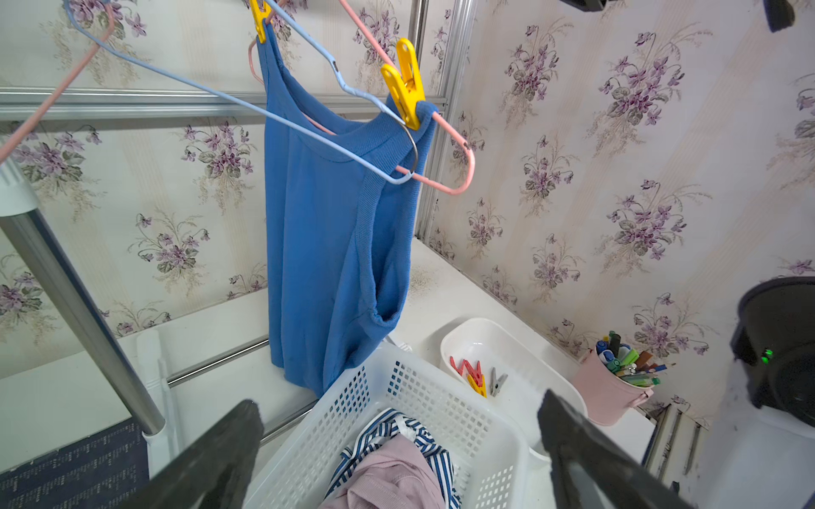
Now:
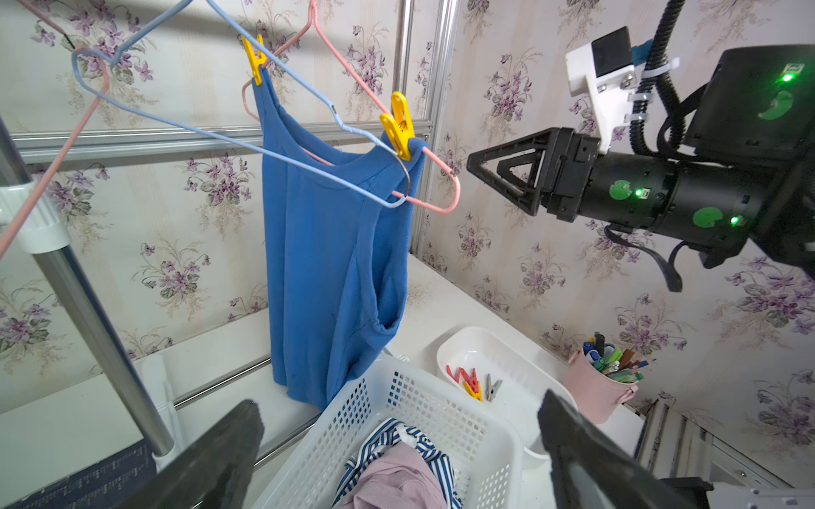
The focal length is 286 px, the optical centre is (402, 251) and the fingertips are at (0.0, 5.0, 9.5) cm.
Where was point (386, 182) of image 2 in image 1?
[391, 154]
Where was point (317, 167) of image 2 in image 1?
[318, 133]
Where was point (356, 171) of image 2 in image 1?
[359, 142]
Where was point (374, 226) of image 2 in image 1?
[376, 205]
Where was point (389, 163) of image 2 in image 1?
[394, 132]
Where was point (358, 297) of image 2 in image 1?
[356, 283]
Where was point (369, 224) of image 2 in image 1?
[371, 202]
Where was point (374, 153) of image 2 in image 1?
[379, 121]
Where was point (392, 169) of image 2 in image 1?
[398, 140]
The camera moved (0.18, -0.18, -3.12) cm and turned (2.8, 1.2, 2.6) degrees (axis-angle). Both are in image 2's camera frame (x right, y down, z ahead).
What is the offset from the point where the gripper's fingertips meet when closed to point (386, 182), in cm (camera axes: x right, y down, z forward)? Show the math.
Match in image 1: (391, 154)
Lens distortion: small
Corrected for the turn = (391, 154) rotated by (-2.8, -1.2, -2.6) degrees = (381, 170)
Parallax in y = 170 - 182 = -12 px
Pixels from centre = 170 - 251 = -81 px
Depth = (focal length × move down - pixels from centre × move ahead) / parallax = (286 × (-0.18) - (-81) × (-3.12)) / (-12) = (-51.48 - 252.72) / (-12) = -304.2 / (-12) = 25.3 cm
Right of the camera ≈ -1.4 cm
Down from the camera ≈ -5.7 cm
Offset = (right, down, depth) - fingertips = (-1.4, -5.7, 25.3) - (0.0, 5.0, 9.5) = (-1.4, -10.7, 15.8) cm
Between the fingers? no
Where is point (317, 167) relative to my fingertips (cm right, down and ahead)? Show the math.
Match in image 1: (318, 133)
Lens distortion: small, but non-square pixels can throw off triangulation
Estimated depth ≈ 29.7 cm
Right of the camera ≈ -8.8 cm
Down from the camera ≈ -8.2 cm
Offset = (right, down, depth) - fingertips = (-8.8, -8.2, 29.7) - (0.0, 5.0, 9.5) = (-8.8, -13.2, 20.2) cm
Between the fingers? no
